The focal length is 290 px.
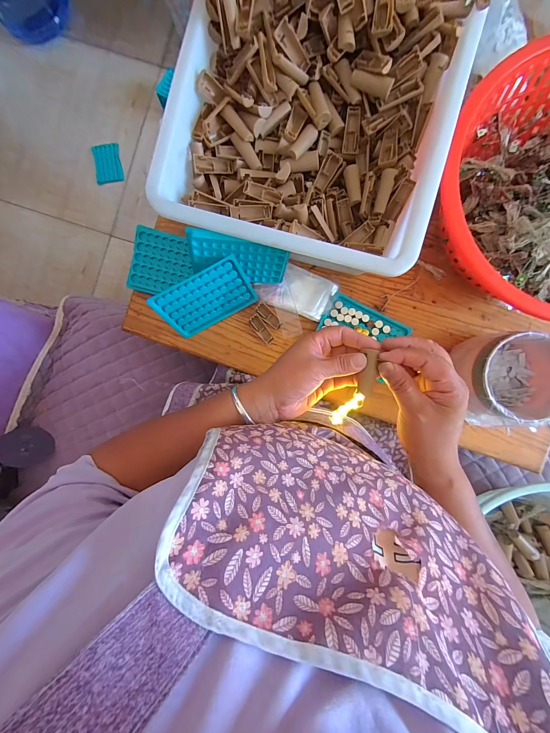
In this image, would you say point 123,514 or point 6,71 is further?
point 6,71

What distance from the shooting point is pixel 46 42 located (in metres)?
0.944

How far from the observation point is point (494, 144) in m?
0.416

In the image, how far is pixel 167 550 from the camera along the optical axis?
0.157 metres

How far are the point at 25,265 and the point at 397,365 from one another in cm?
121.7

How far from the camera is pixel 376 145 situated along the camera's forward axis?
36.7 cm

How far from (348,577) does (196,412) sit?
0.698 ft

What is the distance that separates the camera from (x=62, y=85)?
3.097 ft

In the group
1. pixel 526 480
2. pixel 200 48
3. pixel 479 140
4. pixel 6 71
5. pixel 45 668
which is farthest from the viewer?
pixel 6 71

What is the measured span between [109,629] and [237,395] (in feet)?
0.672

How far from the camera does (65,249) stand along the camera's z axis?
0.975 metres

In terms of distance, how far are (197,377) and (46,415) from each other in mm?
297

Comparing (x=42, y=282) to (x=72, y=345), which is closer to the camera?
(x=72, y=345)

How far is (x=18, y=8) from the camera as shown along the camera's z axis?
86.7cm

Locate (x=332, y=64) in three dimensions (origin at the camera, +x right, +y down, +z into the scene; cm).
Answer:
(7.0, -36.3, 34.3)

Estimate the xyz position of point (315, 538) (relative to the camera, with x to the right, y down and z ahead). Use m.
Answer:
(0.026, 0.113, 0.187)

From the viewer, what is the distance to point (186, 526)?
0.171 meters

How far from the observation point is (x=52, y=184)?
0.964 metres

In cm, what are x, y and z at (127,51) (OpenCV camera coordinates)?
(-47.8, -102.0, 92.2)

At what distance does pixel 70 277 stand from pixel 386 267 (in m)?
1.061

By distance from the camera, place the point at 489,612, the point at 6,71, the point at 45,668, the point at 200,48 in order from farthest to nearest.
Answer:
the point at 6,71 > the point at 200,48 > the point at 489,612 > the point at 45,668

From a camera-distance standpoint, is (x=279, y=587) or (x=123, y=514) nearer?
(x=279, y=587)

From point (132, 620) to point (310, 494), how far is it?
0.398 ft
